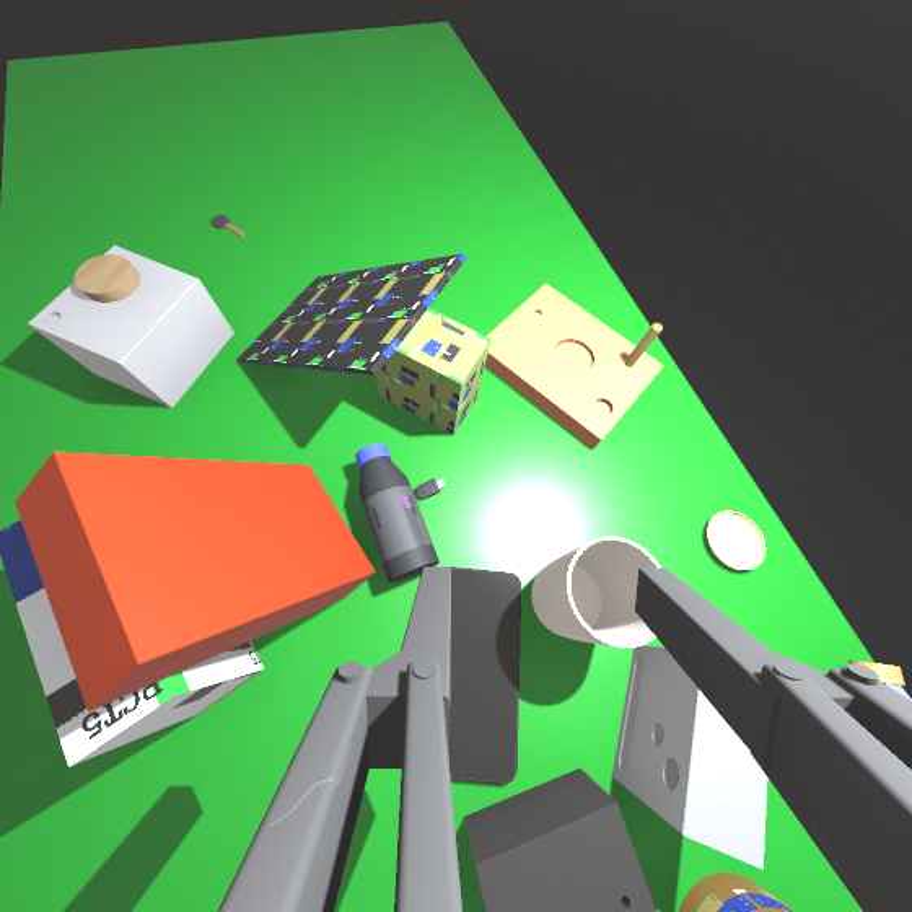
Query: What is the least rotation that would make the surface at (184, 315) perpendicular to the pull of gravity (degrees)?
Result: 90
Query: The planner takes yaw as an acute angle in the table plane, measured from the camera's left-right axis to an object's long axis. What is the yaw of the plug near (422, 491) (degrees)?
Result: 28
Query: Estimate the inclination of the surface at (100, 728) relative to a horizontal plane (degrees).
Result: 0
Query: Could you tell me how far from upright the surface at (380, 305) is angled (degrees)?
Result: 57
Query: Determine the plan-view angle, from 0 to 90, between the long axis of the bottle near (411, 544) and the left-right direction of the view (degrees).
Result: 68
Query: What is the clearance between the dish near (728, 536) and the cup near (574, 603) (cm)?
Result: 11.3
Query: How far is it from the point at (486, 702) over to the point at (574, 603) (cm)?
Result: 12.5
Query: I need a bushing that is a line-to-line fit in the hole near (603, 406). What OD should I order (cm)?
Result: 1.9
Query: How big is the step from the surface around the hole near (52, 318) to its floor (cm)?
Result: 0.4
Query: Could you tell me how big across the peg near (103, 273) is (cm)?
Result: 4.6
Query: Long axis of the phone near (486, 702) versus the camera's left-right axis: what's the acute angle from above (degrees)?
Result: 85
